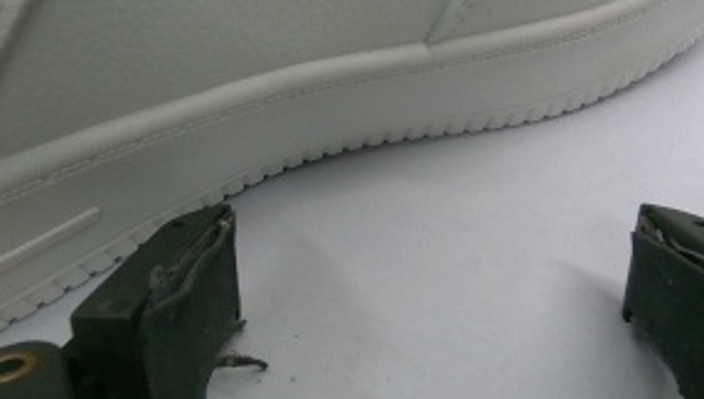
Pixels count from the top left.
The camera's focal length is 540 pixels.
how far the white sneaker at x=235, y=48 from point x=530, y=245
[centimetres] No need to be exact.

Best guess: 7 centimetres.

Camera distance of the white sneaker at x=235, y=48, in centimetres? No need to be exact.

Approximately 9 centimetres.

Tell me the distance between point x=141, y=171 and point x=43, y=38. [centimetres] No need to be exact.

I get 3 centimetres.

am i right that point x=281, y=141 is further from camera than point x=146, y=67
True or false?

true

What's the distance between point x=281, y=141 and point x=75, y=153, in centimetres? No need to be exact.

Around 4 centimetres, point to point.

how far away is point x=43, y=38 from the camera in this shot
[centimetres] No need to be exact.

Approximately 8 centimetres.

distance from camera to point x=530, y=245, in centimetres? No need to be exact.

Point x=530, y=245 sits about 11 centimetres away.

